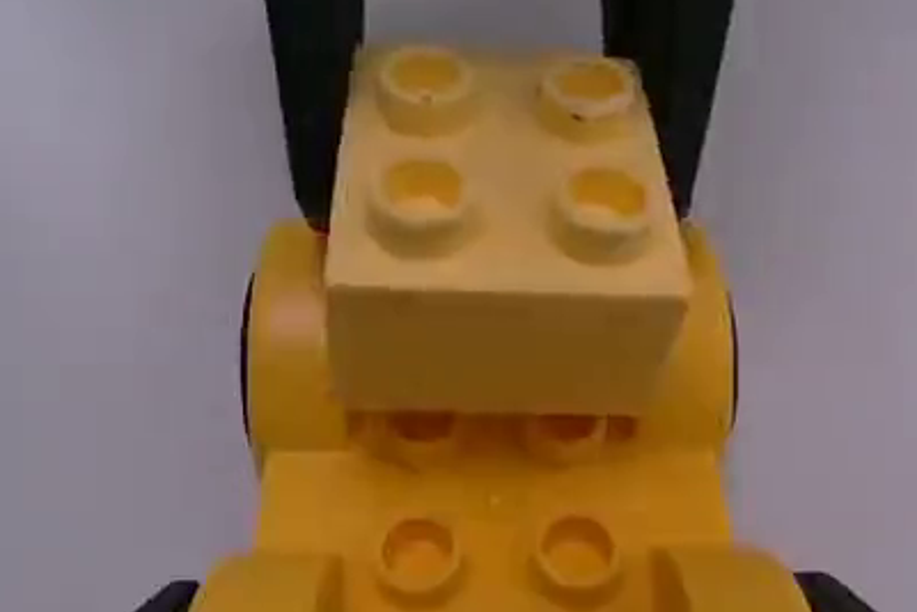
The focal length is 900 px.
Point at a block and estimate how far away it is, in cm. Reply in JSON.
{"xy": [505, 269], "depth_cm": 8.1}
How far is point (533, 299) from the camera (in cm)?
8.0
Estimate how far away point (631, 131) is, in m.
0.09
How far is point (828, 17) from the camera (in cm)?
20.9
